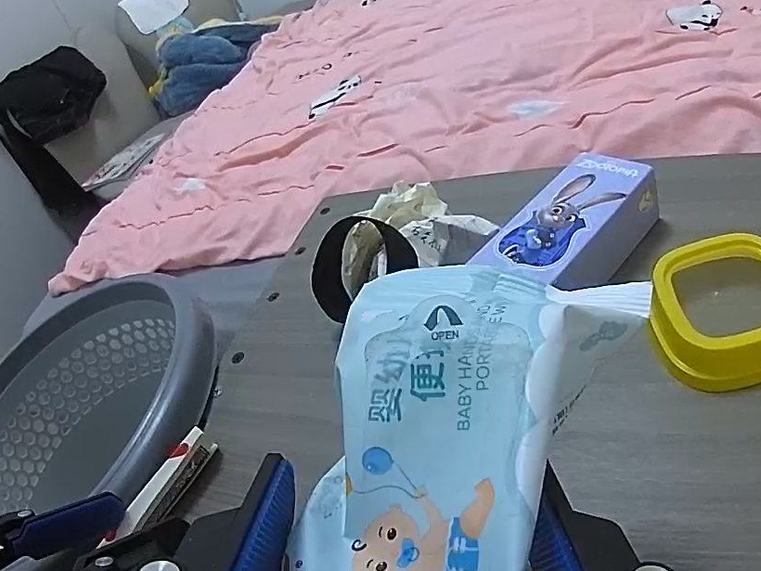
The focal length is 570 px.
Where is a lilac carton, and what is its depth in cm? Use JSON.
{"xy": [583, 224], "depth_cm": 23.6}
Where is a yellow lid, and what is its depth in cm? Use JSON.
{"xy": [748, 358], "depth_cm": 18.1}
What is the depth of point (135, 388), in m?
0.455
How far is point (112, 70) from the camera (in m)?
1.533
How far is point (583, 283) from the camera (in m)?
0.235
